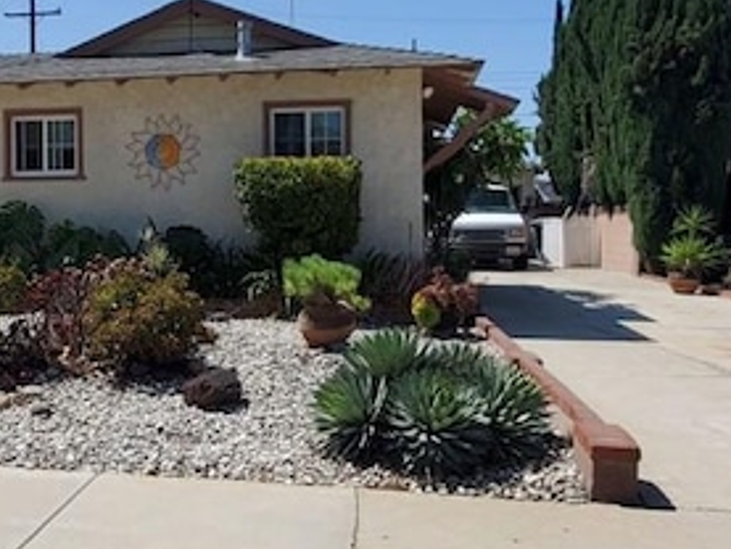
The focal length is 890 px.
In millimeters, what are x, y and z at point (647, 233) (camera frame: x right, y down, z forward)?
(6551, -963, 20820)

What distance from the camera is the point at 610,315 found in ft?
46.8

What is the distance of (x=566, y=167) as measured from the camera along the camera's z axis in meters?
29.5

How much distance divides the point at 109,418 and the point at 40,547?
2.31 metres

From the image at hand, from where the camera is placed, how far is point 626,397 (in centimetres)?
818

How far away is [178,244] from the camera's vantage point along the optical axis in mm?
12981

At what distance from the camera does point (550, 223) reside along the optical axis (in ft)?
95.6

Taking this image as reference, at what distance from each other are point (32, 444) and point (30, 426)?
42cm

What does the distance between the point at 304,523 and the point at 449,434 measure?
1.21 metres

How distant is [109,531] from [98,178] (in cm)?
1007

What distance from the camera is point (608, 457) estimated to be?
5.23 metres

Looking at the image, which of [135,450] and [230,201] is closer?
[135,450]

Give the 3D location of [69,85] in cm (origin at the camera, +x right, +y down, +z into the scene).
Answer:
(-463, -296, 1380)

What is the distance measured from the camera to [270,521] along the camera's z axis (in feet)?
16.0

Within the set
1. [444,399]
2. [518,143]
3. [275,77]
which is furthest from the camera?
[518,143]

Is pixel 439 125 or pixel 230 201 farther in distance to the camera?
pixel 439 125

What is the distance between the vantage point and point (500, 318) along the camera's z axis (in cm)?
1338

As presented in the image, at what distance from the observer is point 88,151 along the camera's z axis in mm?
13887

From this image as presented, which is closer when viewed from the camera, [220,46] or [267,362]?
[267,362]

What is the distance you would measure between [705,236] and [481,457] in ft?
50.9

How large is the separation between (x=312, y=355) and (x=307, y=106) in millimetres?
5634

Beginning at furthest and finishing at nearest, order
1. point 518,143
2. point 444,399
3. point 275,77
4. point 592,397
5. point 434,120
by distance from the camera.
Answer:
1. point 518,143
2. point 434,120
3. point 275,77
4. point 592,397
5. point 444,399

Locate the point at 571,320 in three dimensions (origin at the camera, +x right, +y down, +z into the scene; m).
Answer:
(3.07, 0.68, 13.39)
